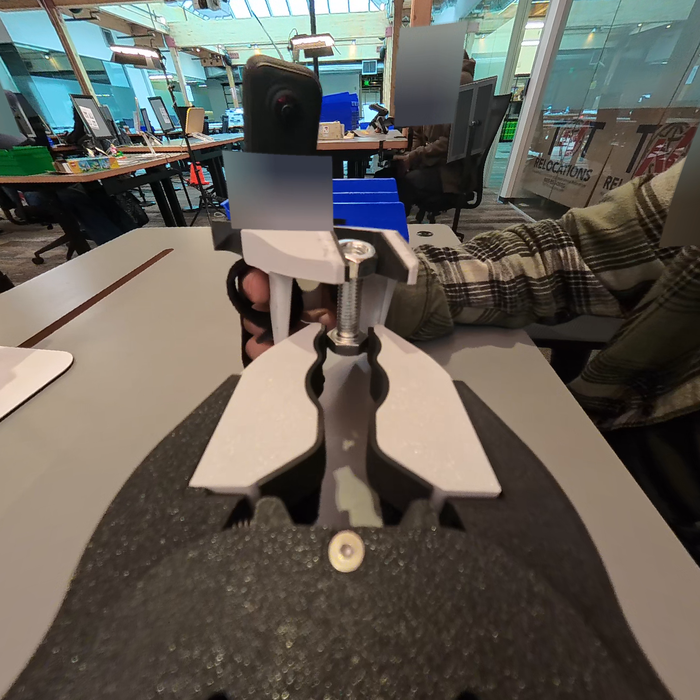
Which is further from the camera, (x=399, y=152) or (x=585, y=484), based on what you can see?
(x=399, y=152)

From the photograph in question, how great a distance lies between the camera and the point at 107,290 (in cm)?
45.9

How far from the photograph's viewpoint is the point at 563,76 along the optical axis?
3.047 m

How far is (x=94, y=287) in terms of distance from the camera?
471mm

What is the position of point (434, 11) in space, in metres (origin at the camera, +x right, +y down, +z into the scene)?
(1.260, -5.068, 4.402)

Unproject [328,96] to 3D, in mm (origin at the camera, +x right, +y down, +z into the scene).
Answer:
(-145, -1698, 1969)

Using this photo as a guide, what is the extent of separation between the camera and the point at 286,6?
4.970m

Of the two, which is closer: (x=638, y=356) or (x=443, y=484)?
(x=443, y=484)

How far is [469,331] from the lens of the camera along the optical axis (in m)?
0.350

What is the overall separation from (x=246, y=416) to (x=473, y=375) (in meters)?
0.259

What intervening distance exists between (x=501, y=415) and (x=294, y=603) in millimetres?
250

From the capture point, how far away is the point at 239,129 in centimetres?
499.6

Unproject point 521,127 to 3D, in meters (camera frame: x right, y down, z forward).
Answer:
(1.986, -2.575, 3.393)

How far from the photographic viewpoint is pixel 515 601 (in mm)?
44

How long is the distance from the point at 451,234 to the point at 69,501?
0.693m

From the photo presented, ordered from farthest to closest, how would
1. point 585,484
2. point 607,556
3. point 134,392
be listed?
point 134,392 → point 585,484 → point 607,556

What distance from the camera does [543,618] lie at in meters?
0.043

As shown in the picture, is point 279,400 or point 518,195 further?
point 518,195

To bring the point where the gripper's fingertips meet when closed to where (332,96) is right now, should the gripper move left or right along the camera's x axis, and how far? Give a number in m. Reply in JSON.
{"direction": "left", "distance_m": 0.118}

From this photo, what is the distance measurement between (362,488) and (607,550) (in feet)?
0.483

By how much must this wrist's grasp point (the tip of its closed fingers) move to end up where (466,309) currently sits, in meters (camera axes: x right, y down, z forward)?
(0.132, -0.036, 0.187)

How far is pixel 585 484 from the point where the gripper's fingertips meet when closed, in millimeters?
202

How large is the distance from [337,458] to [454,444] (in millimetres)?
165

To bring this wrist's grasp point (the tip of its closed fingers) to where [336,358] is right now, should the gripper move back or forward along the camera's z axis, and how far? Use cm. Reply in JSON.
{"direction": "forward", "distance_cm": 17.1}

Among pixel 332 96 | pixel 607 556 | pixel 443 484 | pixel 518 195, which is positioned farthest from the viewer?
pixel 518 195

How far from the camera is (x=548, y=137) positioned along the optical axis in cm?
325.4

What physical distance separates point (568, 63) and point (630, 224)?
14.339 ft
